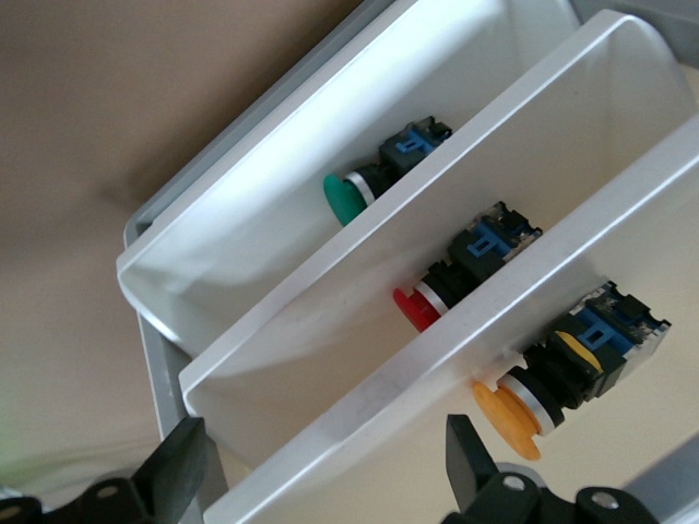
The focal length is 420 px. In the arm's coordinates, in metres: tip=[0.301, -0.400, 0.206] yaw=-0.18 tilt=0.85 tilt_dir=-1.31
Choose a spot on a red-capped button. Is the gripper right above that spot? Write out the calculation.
Red-capped button: at (414, 309)
Spot straight below the gripper: (326, 426)
Gap right in the picture ~ 0.066 m
Gap up in the picture ~ -0.009 m (measured in the arm's xy plane; from this camera angle, the point appears above the landing spot)
Picture right, in the arm's axes = (cos(yaw), sin(yaw)) = (cos(-0.18), sin(-0.18)) = (0.984, -0.179)
Picture up, in the arm's axes = (-sin(yaw), cos(yaw)) = (0.179, 0.984)
Move = gap right * picture right + gap up * picture up = 0.066 * (0.984, -0.179) + (-0.009) * (0.179, 0.984) = (0.063, -0.021) m
New position = tip + move = (0.301, -0.400) + (0.063, -0.021) = (0.364, -0.421) m
Distance to move = sqrt(0.063**2 + (-0.021)**2) = 0.066 m
Lined up (within 0.02 m)? 0.066 >= 0.02, so no
